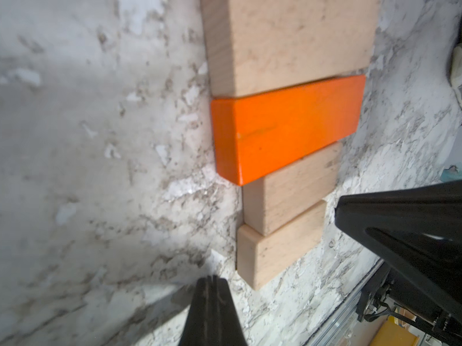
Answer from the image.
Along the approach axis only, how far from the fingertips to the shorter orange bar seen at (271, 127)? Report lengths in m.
The shorter orange bar seen at (271, 127): 0.010 m.
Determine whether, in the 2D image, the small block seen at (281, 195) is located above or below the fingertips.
In the 2D image, the small block seen at (281, 195) is above the fingertips.
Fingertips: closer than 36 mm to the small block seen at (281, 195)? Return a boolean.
False
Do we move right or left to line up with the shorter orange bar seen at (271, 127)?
That's right.
